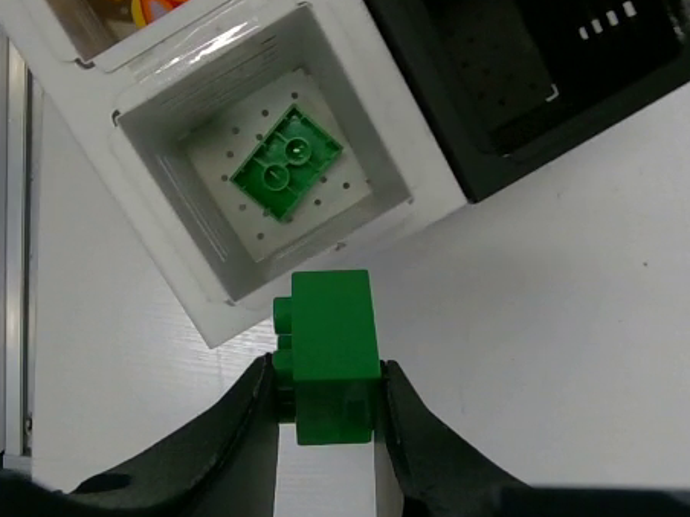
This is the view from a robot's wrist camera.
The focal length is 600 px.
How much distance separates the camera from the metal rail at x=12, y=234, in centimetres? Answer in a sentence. The distance between the lens and the metal rail at x=12, y=234 is 34.3 centimetres.
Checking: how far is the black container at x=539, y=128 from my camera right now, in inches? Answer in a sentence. The camera sees the black container at x=539, y=128 at a depth of 9.1 inches.
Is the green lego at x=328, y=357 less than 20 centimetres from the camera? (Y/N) Y
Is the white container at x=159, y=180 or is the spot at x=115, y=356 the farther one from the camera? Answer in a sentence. Between the white container at x=159, y=180 and the spot at x=115, y=356, the greater distance from the camera belongs to the spot at x=115, y=356.
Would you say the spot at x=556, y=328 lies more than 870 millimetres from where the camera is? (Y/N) N
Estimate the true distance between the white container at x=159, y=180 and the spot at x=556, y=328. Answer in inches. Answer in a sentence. The actual distance between the white container at x=159, y=180 and the spot at x=556, y=328 is close to 9.9 inches.
